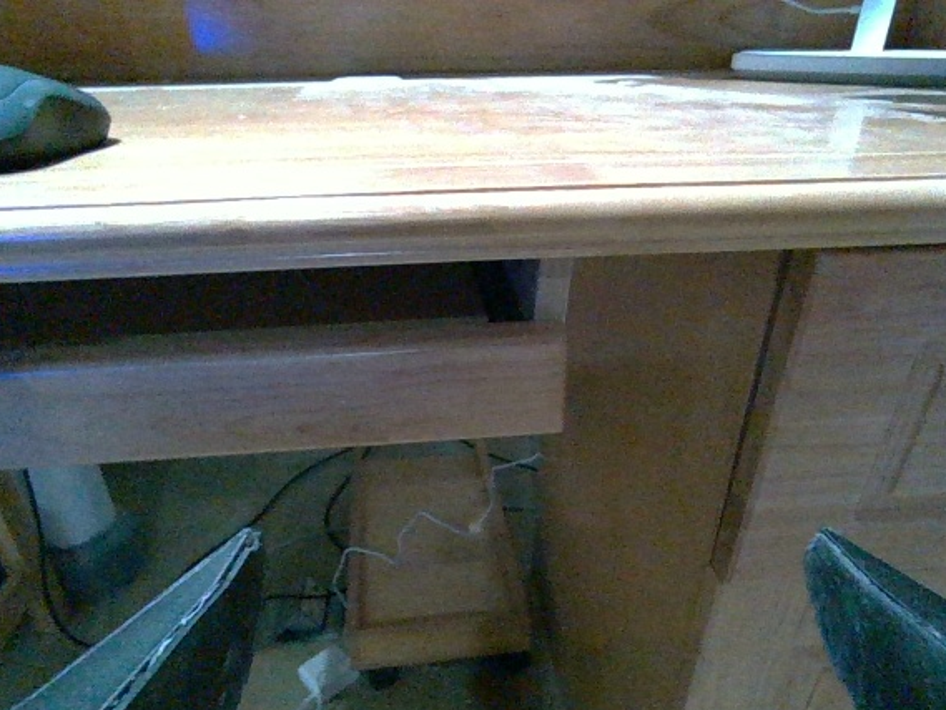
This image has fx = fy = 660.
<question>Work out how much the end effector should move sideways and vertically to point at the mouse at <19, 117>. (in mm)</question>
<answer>Left by 198mm, up by 38mm</answer>
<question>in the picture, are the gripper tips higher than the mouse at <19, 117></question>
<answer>No</answer>
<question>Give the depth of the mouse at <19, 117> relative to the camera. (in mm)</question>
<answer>272mm</answer>
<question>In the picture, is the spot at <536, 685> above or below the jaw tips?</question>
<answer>Below</answer>
